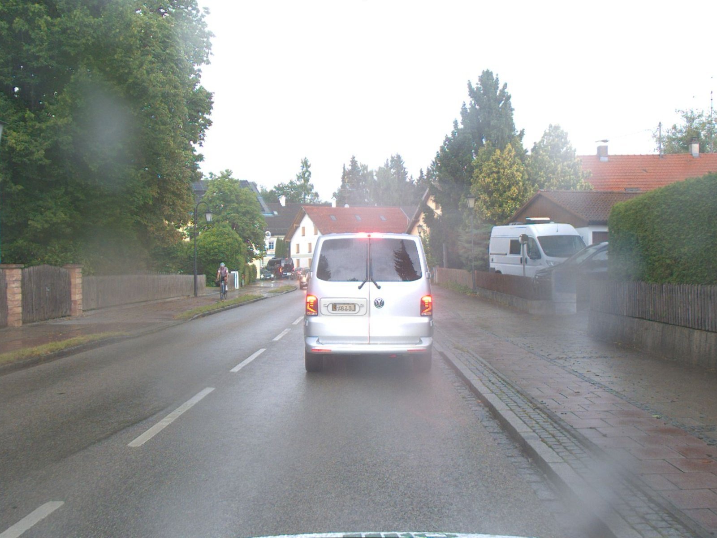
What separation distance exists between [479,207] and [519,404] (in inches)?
1074

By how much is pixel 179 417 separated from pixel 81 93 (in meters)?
14.9

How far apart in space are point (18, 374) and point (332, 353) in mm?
4595

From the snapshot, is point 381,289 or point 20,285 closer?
point 381,289

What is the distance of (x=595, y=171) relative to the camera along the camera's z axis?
42.8 metres

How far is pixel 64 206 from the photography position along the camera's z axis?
68.3ft

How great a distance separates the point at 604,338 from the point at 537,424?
7.62 metres

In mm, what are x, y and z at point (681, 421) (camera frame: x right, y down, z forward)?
(2917, 1309, 6530)

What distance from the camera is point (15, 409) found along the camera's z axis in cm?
777

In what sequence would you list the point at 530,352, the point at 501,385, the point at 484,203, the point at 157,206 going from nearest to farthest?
the point at 501,385, the point at 530,352, the point at 157,206, the point at 484,203

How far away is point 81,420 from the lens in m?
7.41

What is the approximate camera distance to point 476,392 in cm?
921

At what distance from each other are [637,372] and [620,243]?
4.64 metres

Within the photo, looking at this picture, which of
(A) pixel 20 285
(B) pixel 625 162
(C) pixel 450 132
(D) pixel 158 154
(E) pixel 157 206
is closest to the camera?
(A) pixel 20 285

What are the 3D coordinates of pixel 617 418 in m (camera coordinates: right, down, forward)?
(2.41, 1.32, 6.75)

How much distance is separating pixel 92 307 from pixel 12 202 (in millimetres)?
3931

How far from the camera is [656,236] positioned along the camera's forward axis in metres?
11.5

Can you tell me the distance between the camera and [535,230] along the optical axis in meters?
26.1

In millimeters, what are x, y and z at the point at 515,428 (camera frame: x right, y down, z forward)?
(1454, 1409, 6712)

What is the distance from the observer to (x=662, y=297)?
37.1ft

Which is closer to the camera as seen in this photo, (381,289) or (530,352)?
(381,289)

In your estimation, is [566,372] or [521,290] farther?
[521,290]

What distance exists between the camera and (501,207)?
111 ft
